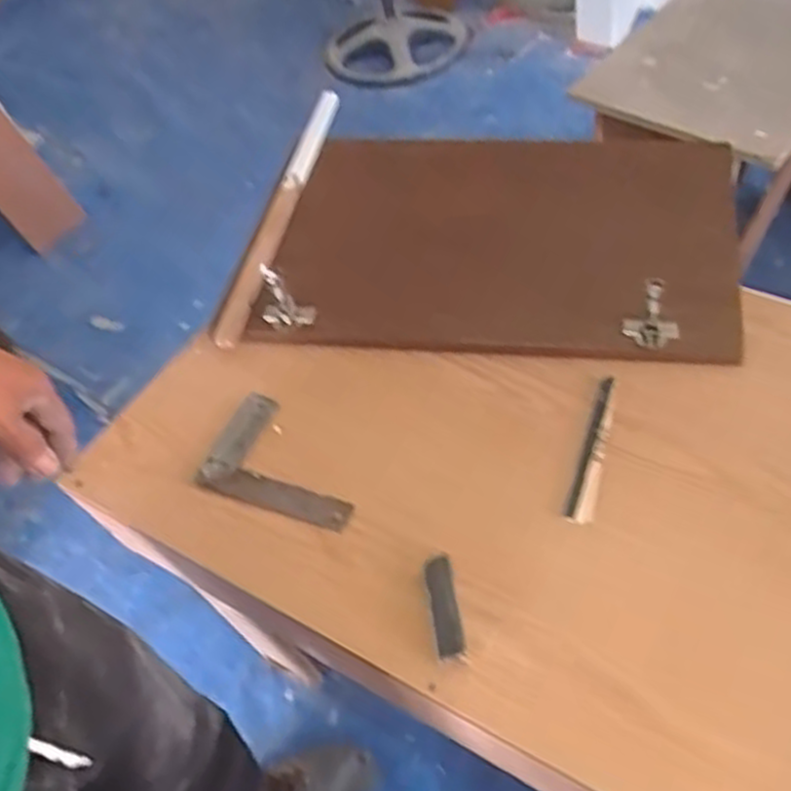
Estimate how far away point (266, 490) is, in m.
0.838
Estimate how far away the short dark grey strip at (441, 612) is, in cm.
72.4
